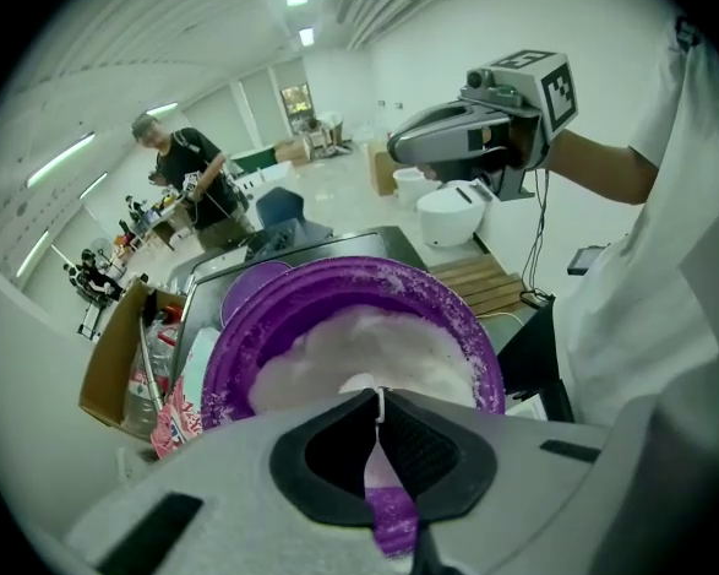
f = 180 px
the depth at point (395, 351)? No need to be exact. Spell it out.
Fourteen centimetres.

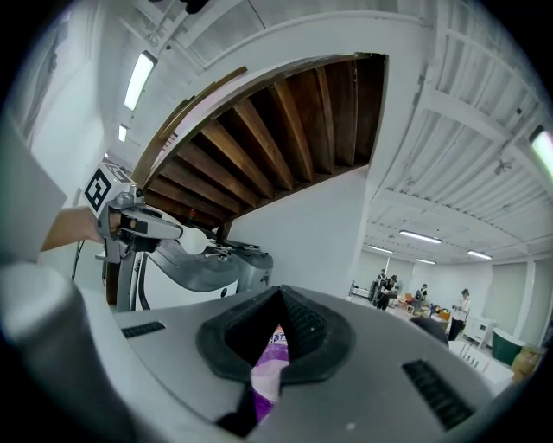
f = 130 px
the depth at point (244, 215)? No need to be exact. Spell it out.
One hundred eighty-nine centimetres.

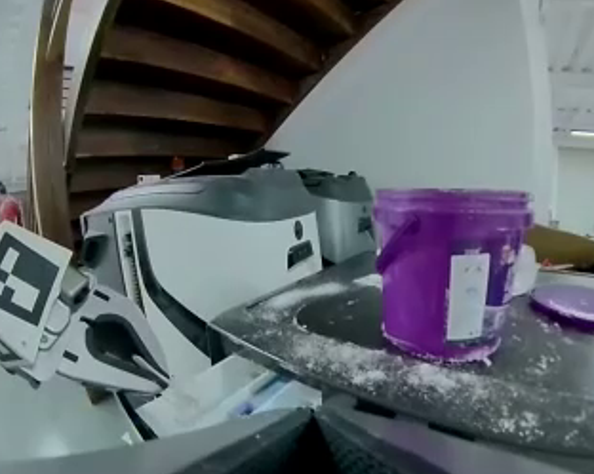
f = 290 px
the depth at point (56, 273)? No need to be exact. Spell it out.
Nineteen centimetres.

